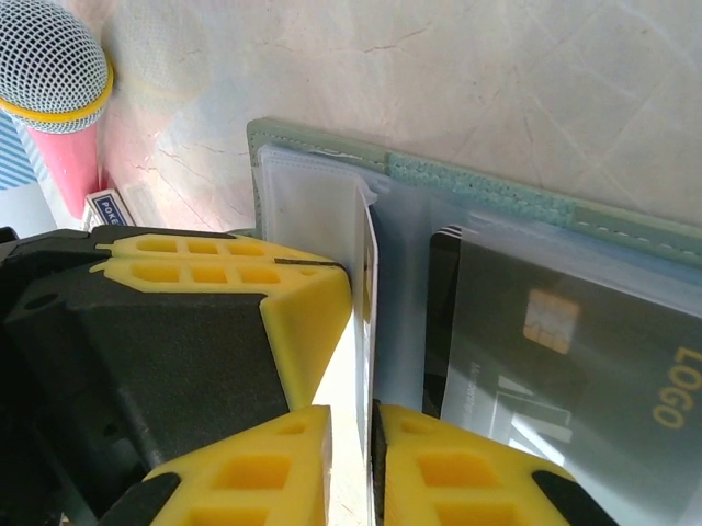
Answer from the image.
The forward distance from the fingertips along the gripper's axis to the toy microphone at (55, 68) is 12 cm.
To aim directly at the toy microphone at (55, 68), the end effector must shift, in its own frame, up.
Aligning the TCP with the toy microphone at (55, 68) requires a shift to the left.
